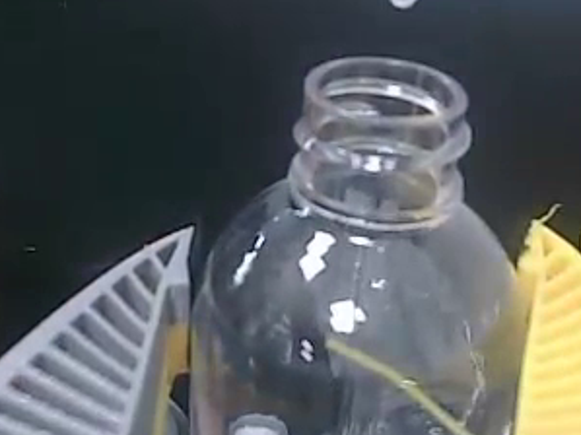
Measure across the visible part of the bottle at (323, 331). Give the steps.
Real span ≈ 3.9 cm
Edge pixels: (193, 331), (498, 331)
Span in the image = 498 - 193 = 305 px
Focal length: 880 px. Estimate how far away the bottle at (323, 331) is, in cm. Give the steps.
Depth = focal length · real span / span in the image = 880 · 3.9 / 305 = 11.3 cm
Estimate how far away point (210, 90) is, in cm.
44.3
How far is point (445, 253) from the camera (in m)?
0.108
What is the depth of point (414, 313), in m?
0.105
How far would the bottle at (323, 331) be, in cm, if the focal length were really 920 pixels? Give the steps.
Depth = focal length · real span / span in the image = 920 · 3.9 / 305 = 11.8 cm
